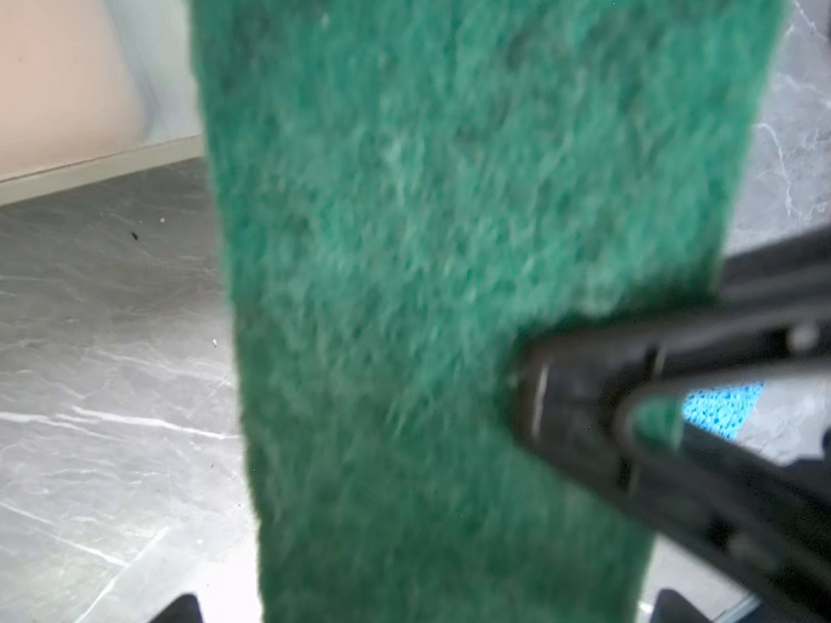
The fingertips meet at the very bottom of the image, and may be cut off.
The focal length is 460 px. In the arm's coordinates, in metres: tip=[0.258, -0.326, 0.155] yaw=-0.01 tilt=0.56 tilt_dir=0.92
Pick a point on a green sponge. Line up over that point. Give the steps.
Green sponge: pixel (478, 129)
Going straight down, the gripper lands at: (331, 461)
Gap right in the image ≈ -0.006 m, after correcting for the viewing angle (in raw pixels, the point is right of the landing spot)
Gap up in the image ≈ 0.080 m
Image right, in the arm's axes = (cos(yaw), sin(yaw)) = (cos(-0.01), sin(-0.01)) = (1.000, -0.010)
Image up, in the arm's axes = (-sin(yaw), cos(yaw)) = (0.010, 1.000)
Move = gap right × image right + gap up × image up = -0.006 × (1.000, -0.010) + 0.080 × (0.010, 1.000) = (-0.005, 0.080) m
Target = tip + move = (0.258, -0.326) + (-0.005, 0.080) = (0.253, -0.246) m
Distance to move = √((-0.005)² + 0.080²) = 0.080 m
Lined up already (within 0.02 m)? 0.080 ≥ 0.02, so no
